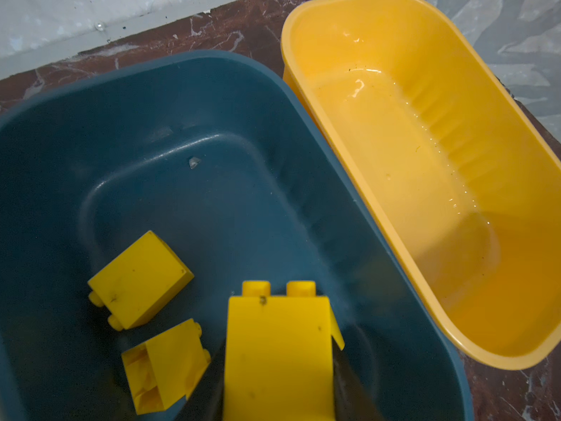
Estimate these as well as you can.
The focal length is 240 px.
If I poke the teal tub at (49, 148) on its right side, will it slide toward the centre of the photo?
no
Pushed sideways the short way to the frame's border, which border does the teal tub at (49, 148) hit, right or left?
left
